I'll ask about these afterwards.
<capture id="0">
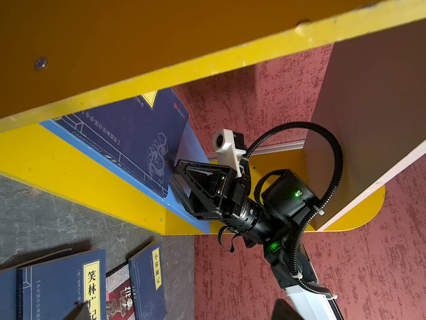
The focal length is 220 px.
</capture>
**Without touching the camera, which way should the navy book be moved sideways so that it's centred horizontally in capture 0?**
right

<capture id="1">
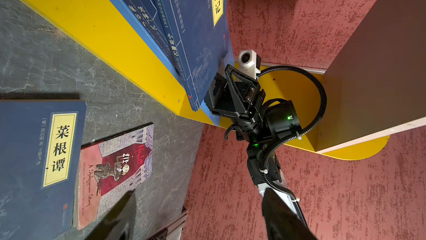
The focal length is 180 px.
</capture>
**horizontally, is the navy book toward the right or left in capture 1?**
left

